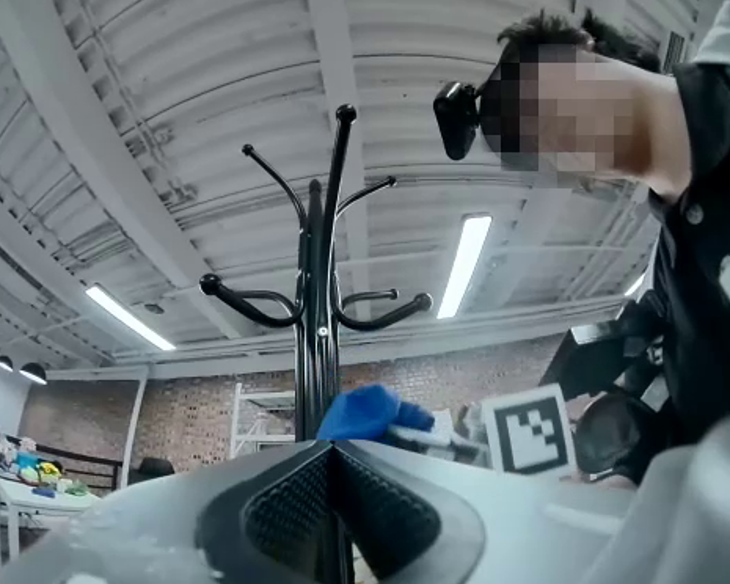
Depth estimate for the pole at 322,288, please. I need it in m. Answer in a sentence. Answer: The pole at 322,288 sits about 0.27 metres away.
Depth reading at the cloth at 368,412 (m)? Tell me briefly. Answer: Estimated at 0.20 metres.
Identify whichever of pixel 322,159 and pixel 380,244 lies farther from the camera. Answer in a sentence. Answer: Pixel 380,244 is farther.
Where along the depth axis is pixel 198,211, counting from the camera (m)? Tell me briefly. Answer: Roughly 1.68 metres.
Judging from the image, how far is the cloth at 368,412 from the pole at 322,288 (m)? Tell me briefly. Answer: About 0.15 metres, straight-line.
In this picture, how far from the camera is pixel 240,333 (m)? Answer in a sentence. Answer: Its depth is about 2.66 metres.
